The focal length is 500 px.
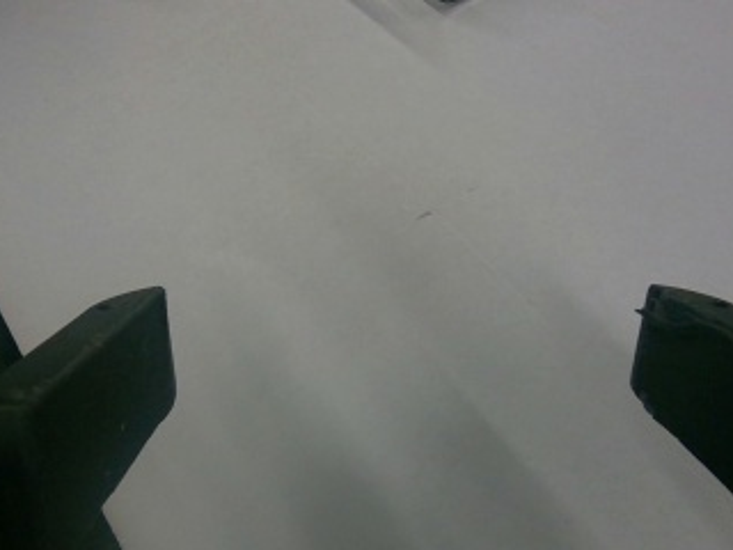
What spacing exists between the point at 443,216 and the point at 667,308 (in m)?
0.08

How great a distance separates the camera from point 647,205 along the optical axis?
6.38 inches

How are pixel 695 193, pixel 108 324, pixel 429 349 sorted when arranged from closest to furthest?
pixel 108 324 → pixel 429 349 → pixel 695 193

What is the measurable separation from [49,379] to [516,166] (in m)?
0.15

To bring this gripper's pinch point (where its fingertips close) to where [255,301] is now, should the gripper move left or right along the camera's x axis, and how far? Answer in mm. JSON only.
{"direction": "left", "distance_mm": 39}

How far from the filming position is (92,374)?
6.7cm

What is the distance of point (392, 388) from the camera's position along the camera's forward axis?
0.13 meters

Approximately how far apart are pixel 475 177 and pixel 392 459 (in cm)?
9.4

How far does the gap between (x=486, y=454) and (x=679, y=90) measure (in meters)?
0.16

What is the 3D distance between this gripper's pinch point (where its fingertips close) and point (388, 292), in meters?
0.03

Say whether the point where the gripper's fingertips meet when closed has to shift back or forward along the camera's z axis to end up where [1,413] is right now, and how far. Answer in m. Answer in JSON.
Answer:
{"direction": "back", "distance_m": 0.058}

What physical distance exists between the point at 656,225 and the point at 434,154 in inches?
2.93

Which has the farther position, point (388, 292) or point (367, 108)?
point (367, 108)

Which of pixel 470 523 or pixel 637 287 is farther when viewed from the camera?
pixel 637 287

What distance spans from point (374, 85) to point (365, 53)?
1.8 centimetres

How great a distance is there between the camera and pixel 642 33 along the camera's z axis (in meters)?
0.20

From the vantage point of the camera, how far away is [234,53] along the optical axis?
19.4cm

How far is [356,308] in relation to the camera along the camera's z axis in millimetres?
144

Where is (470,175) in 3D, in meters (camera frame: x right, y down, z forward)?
(0.035, -0.033, 0.167)

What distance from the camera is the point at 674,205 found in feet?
0.53

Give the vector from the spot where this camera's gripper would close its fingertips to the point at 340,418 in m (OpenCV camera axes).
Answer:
(-0.014, 0.031, 0.016)

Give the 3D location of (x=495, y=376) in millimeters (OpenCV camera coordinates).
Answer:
(35, 27, 135)

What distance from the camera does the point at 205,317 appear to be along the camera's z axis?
14.2 centimetres

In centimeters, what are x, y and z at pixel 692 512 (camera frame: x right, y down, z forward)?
(7.8, 5.7, 12.0)

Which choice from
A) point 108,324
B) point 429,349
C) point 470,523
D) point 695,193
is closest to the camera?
point 108,324

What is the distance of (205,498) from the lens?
0.392 ft

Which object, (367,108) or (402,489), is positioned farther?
(367,108)
